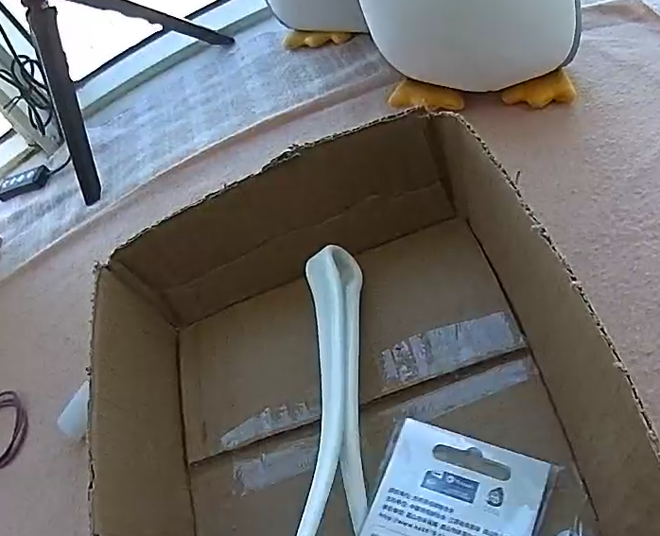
Q1. need distance the box at pixel (586, 411) to pixel (2, 360)
Measure in inches.
A1. From the box at pixel (586, 411) to pixel (2, 360) it is 13 inches.

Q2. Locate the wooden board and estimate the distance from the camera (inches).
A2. I can't answer that: there isn't a wooden board in the photo.

Q3. Give me the range from the camera to pixel (280, 244). Measure in inches.
A3. Along the camera's viewing axis, pixel (280, 244) is 10 inches out.

